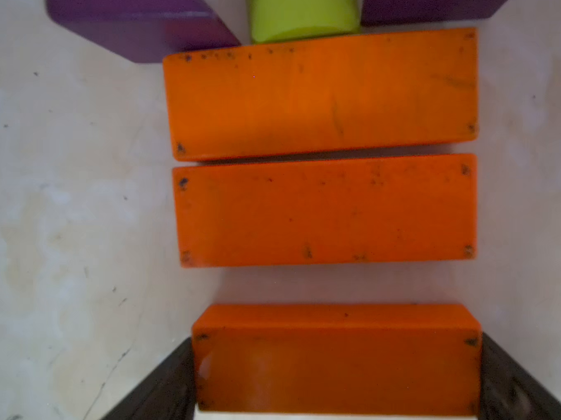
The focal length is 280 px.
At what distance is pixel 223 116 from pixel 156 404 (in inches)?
3.00

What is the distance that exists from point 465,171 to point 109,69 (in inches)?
4.81

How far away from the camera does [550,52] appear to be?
7.6 cm

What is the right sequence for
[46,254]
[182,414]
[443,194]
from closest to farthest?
1. [443,194]
2. [182,414]
3. [46,254]

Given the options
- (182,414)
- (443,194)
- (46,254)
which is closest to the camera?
(443,194)

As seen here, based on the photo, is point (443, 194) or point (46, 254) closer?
point (443, 194)

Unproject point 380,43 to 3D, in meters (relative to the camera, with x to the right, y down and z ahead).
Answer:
(0.028, -0.044, 0.073)

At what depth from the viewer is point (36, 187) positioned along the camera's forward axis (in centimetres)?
11.7

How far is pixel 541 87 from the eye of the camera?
7.7 cm

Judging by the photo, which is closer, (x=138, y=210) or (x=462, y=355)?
(x=462, y=355)

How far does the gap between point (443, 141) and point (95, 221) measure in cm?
12.3

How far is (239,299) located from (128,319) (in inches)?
1.69

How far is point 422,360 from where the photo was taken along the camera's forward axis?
79mm

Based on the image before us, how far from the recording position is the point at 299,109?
81 millimetres

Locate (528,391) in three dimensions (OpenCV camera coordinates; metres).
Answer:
(0.064, 0.044, 0.064)

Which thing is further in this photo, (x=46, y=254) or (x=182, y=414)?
(x=46, y=254)

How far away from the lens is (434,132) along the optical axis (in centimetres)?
7.3

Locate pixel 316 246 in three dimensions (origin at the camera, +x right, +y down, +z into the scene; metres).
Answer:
(0.012, 0.010, 0.084)

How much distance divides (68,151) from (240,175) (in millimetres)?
69

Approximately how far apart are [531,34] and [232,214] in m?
0.111

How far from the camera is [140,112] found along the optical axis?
0.106m

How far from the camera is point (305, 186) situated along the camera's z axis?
83 mm

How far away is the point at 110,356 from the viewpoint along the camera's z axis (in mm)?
119
